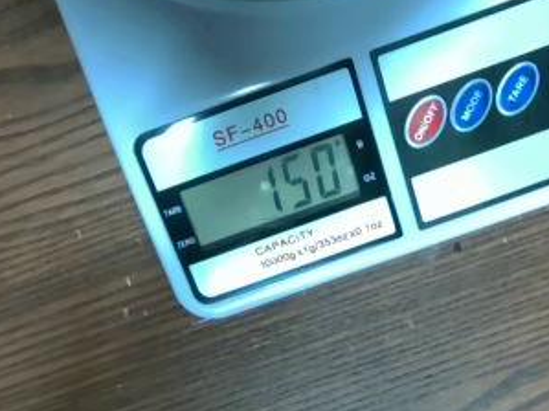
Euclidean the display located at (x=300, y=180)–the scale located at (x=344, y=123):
0.021 meters
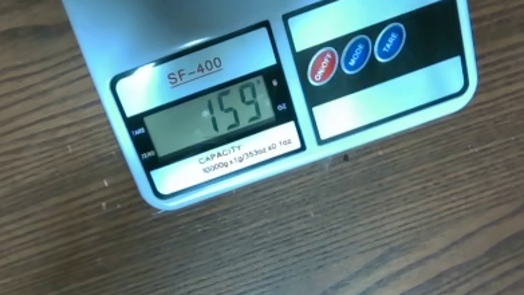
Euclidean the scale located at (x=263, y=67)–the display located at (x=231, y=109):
0.021 meters
